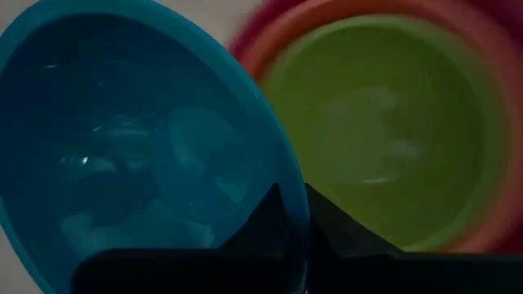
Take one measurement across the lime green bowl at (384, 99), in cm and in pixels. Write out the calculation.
Actual span ≈ 19.0 cm
Edge pixels: (347, 19), (450, 241)
Span in pixels = √((450 − 347)² + (241 − 19)²) = 245 px
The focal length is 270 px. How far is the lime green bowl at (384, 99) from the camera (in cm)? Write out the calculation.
Distance from the camera = focal length × actual span / span in pixels = 270 × 19.0 / 245 = 20.9 cm
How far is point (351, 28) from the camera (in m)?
0.214
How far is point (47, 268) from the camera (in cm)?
12.4
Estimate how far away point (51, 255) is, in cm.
12.7
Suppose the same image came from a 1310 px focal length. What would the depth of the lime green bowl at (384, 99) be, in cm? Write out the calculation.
Distance from the camera = focal length × actual span / span in pixels = 1310 × 19.0 / 245 = 101.6 cm
